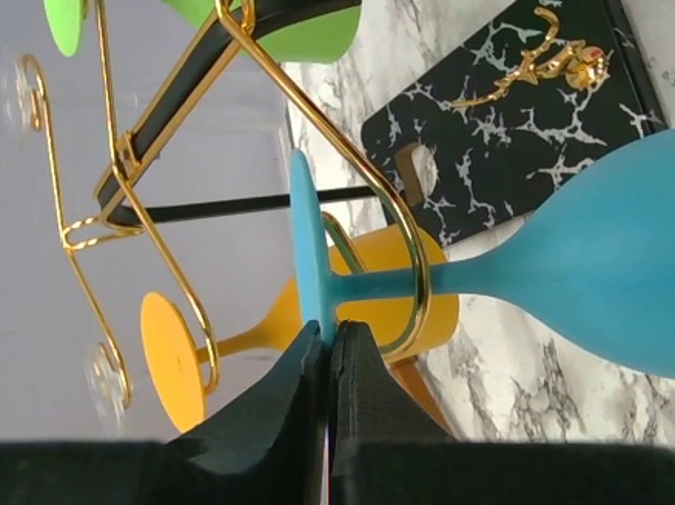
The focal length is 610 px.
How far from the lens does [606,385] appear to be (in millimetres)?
423

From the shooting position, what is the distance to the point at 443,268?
159 millimetres

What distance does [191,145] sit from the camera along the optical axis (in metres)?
0.694

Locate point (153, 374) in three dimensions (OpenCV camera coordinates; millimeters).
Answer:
(-101, 68, 337)

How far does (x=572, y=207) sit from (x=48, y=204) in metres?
0.574

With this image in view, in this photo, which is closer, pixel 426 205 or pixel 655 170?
pixel 655 170

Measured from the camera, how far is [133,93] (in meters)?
0.661

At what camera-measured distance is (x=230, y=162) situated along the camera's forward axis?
2.360 ft

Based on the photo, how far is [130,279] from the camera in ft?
2.137

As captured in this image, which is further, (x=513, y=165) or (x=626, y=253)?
(x=513, y=165)

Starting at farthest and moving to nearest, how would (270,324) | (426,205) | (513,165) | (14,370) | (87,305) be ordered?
(87,305) > (14,370) > (426,205) > (513,165) > (270,324)

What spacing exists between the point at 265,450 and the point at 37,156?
0.620 metres

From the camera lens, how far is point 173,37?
0.689 metres

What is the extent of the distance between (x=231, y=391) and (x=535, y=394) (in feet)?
1.200

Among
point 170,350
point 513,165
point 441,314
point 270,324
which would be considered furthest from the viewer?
point 513,165

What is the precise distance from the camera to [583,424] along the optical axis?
0.445 meters

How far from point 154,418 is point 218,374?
420mm

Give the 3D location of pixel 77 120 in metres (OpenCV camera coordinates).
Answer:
(-0.266, -0.135, 0.630)

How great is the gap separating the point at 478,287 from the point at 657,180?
5.3cm

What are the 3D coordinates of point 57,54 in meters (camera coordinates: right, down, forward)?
(-0.282, -0.200, 0.621)

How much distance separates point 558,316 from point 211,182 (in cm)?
59.2

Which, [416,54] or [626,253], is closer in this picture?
[626,253]

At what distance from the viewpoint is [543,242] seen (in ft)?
0.518
